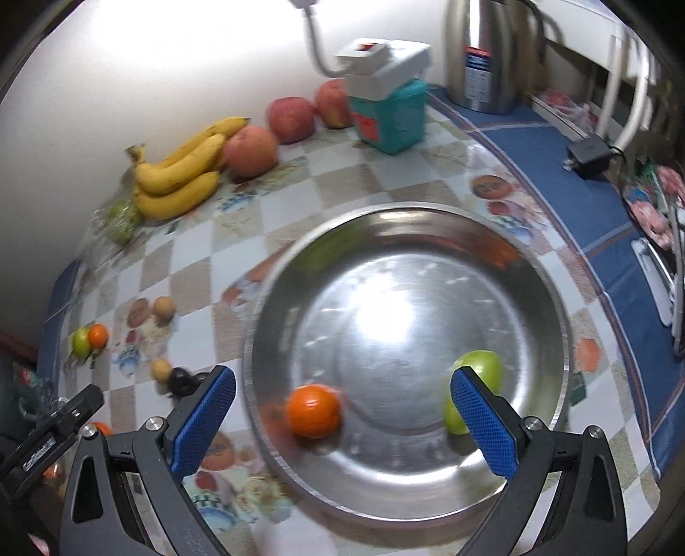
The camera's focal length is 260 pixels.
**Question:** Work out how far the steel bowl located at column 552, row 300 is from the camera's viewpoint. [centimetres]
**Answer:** About 14.2 centimetres.

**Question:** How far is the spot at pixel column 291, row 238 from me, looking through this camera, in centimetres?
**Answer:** It's roughly 25.1 centimetres from the lens.

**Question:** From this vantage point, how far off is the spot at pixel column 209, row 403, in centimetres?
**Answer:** I'd say 8.1 centimetres.

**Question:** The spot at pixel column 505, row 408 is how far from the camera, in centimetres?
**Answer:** 7.2 centimetres, roughly.

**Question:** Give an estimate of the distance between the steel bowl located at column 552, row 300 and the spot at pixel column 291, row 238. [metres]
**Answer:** Looks like 0.235 metres.

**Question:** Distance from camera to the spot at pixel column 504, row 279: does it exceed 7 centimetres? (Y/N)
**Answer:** Y.

